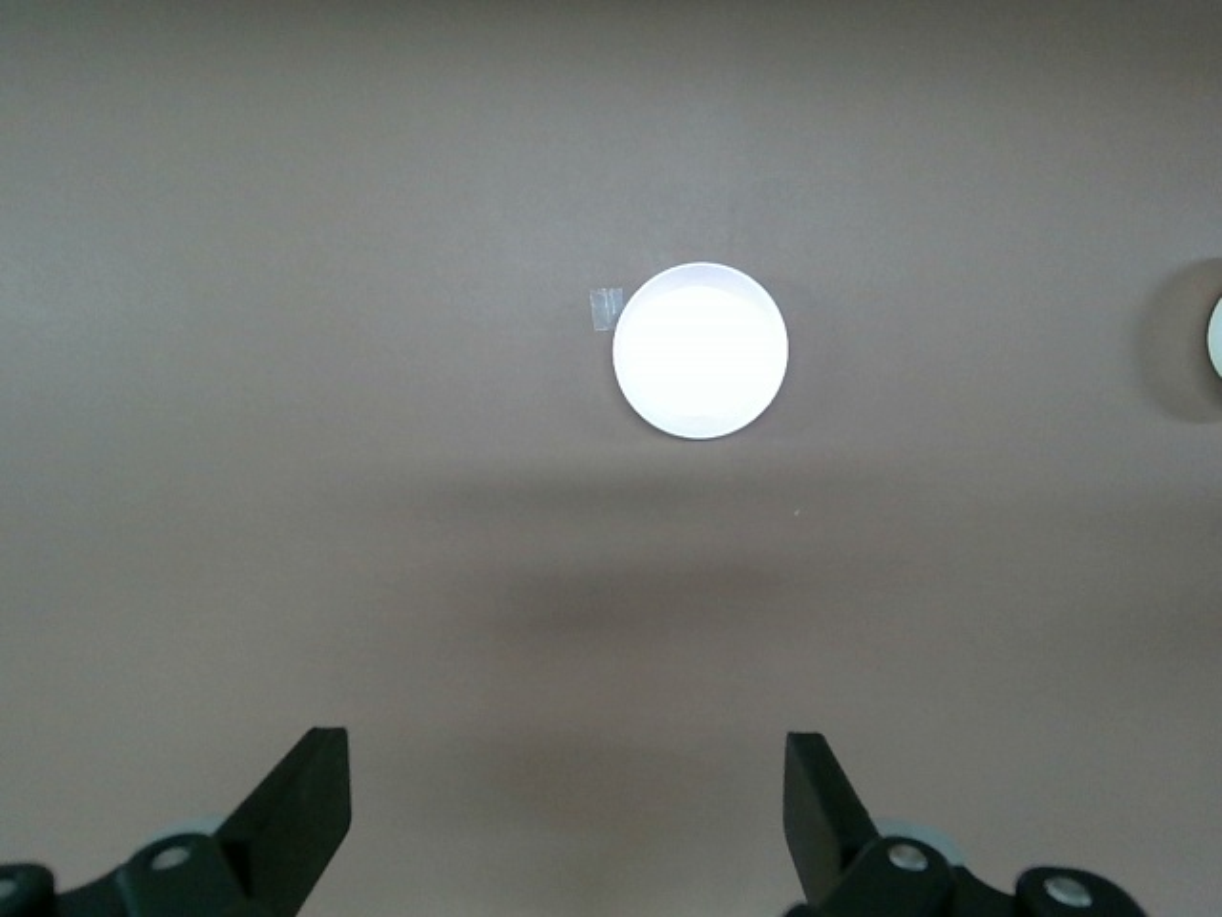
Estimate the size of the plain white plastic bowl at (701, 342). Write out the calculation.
Physical size ≈ 12.6 cm
Edges: (661, 273), (739, 428)
Size in the image = √((739 − 661)² + (428 − 273)²) = 174 px
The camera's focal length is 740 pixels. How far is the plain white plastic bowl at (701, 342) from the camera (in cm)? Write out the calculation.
Depth = focal length × physical size / size in the image = 740 × 12.6 / 174 = 53.6 cm
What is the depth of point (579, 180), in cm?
52.9
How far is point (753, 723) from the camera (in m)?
0.592
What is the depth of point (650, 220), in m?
0.533
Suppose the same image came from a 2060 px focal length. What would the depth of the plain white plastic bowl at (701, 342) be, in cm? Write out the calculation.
Depth = focal length × physical size / size in the image = 2060 × 12.6 / 174 = 149.2 cm
